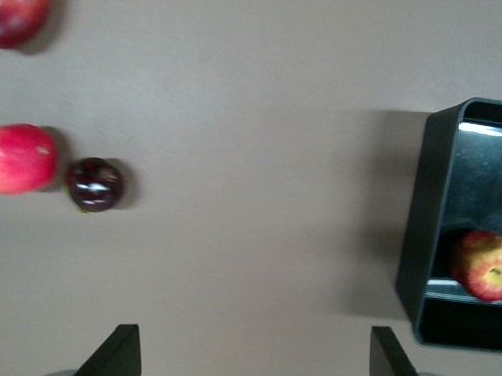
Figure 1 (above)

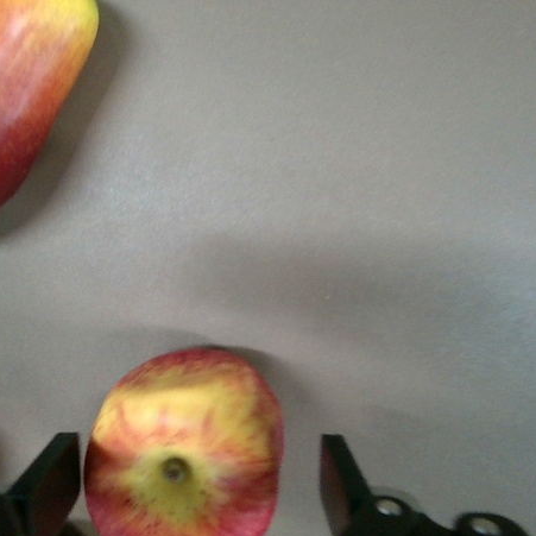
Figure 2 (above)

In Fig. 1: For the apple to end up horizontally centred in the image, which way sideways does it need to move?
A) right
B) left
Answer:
B)
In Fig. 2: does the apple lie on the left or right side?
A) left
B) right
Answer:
A)
